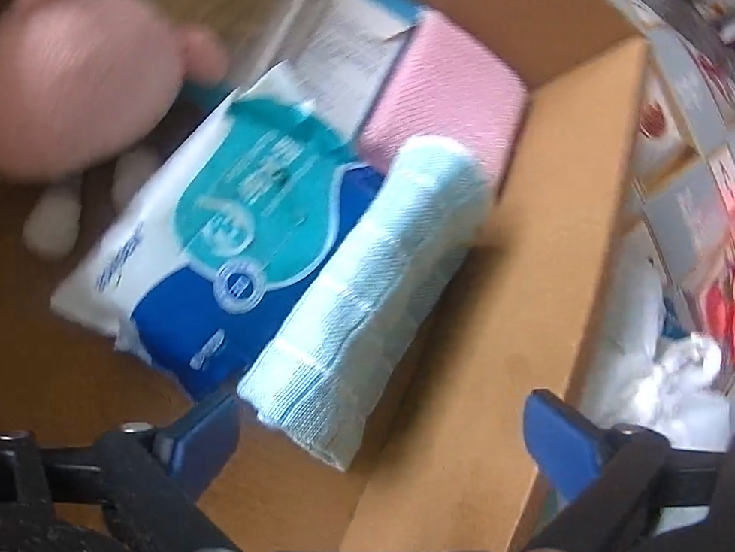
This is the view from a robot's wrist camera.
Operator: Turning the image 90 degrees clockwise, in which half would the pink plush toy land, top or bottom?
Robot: top
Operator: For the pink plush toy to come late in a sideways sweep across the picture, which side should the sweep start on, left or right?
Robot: right
